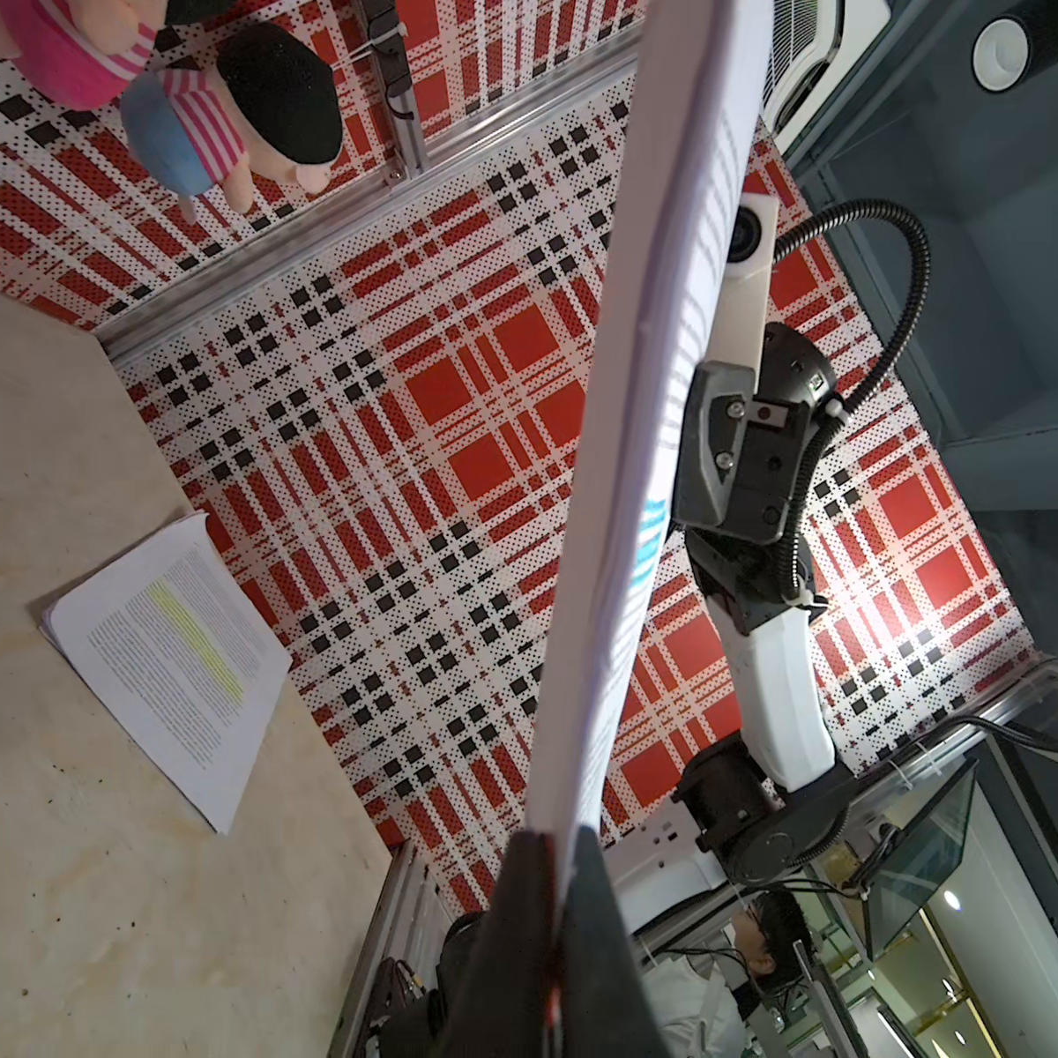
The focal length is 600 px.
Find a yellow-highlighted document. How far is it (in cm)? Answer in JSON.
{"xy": [179, 660], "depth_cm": 55.6}
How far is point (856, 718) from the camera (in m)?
0.864
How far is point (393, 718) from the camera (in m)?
0.825
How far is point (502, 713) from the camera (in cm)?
83.5
